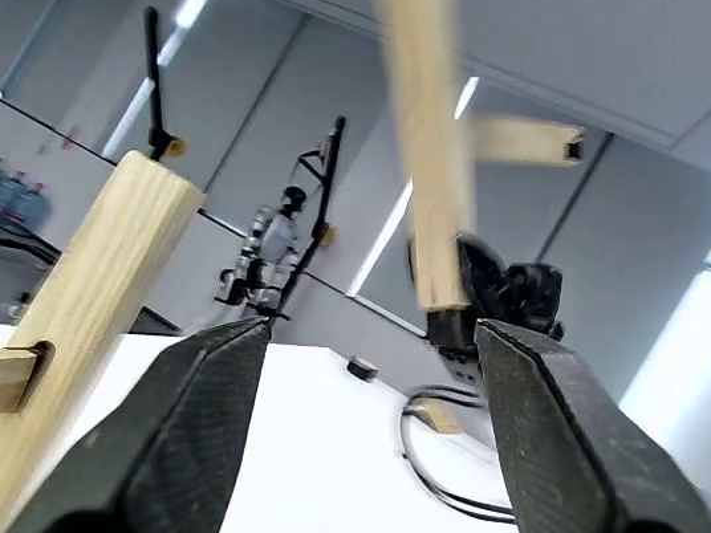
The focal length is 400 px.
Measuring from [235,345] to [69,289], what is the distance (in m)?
0.143

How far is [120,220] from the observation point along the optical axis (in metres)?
0.192

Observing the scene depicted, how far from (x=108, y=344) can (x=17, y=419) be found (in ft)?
0.141

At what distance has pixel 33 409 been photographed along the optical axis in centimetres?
17.1

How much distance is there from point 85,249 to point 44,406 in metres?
0.068

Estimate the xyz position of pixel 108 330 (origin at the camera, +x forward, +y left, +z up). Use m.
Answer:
(0.184, 0.108, -0.029)

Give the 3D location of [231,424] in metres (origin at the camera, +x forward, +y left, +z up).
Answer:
(0.078, 0.024, -0.031)

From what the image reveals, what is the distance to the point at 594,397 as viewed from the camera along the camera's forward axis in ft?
0.194

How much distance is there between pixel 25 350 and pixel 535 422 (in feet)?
0.668

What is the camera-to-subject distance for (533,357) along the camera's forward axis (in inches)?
2.68

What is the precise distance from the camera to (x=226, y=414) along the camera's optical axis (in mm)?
76

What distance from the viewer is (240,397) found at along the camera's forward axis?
0.272 ft

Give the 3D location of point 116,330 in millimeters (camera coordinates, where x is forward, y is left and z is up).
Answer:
(189, 108, -30)

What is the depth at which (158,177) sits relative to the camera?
0.197 metres

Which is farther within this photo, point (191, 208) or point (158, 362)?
point (191, 208)

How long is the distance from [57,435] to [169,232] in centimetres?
10.0

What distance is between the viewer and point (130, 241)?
190 millimetres

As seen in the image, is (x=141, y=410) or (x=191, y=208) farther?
(x=191, y=208)

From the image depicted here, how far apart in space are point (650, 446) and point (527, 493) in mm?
23

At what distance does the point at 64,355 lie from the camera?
177 millimetres
